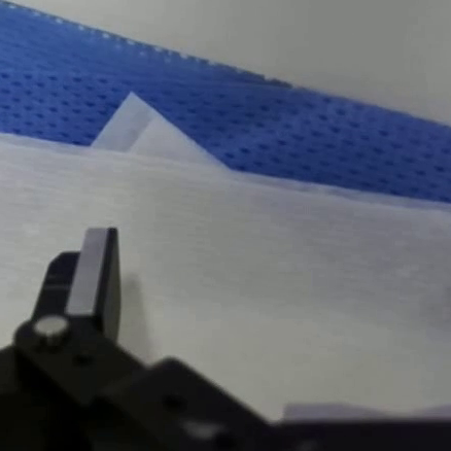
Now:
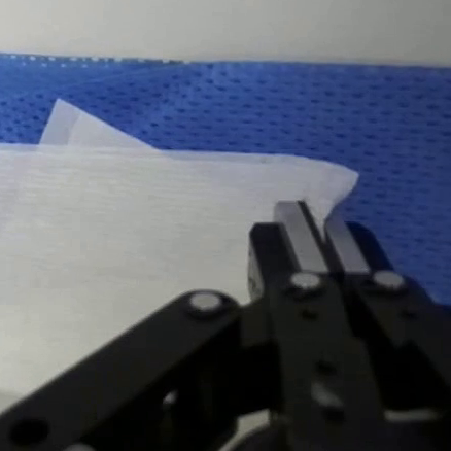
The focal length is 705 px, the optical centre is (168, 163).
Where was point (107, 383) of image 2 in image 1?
on the gripper
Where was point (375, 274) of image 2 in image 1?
on the gripper
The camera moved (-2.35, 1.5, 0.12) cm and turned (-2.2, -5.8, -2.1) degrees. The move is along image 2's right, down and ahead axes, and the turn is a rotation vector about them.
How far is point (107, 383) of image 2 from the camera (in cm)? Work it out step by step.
Same point in image 1: it moves with the camera, so can't triangulate
Depth ≈ 10.0 cm
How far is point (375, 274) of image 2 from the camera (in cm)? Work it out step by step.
Same point in image 1: it moves with the camera, so can't triangulate
Depth ≈ 12.9 cm
